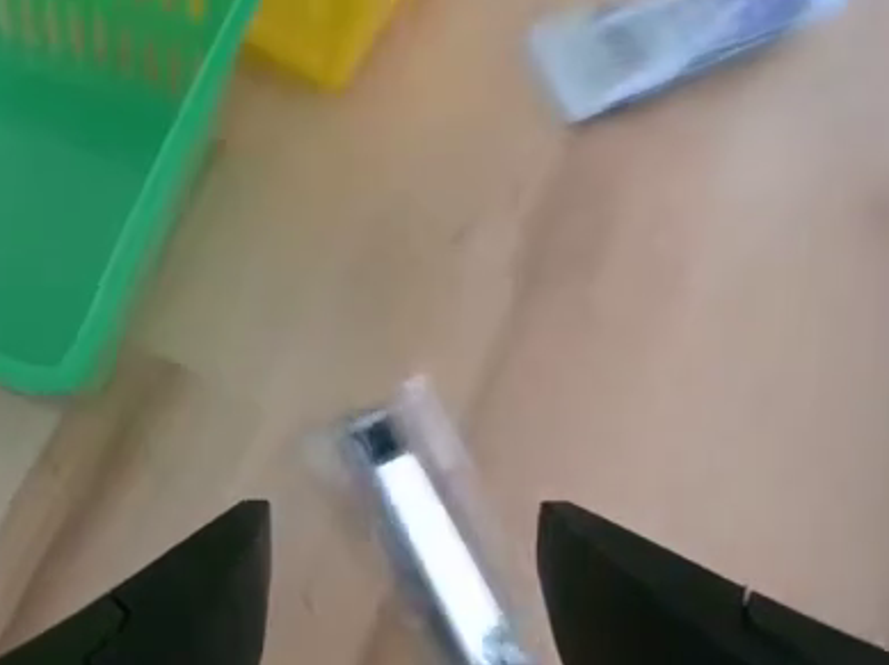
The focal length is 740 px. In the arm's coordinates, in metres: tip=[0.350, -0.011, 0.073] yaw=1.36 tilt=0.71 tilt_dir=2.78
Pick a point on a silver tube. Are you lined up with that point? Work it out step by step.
Silver tube: pixel (433, 563)
Spot straight below the gripper: (344, 595)
Gap right in the image ≈ 0.020 m
Gap up in the image ≈ 0.006 m
Image right, in the arm's axes = (cos(yaw), sin(yaw)) = (cos(1.36), sin(1.36)) = (0.209, 0.978)
Image up, in the arm's axes = (-sin(yaw), cos(yaw)) = (-0.978, 0.209)
Move = gap right * image right + gap up * image up = 0.020 * (0.209, 0.978) + 0.006 * (-0.978, 0.209) = (-0.002, 0.021) m
Goal = tip + move = (0.350, -0.011) + (-0.002, 0.021) = (0.348, 0.010) m
Length of the move = sqrt((-0.002)^2 + 0.021^2) = 0.021 m
Lined up (within 0.02 m)? 0.021 >= 0.02, so no
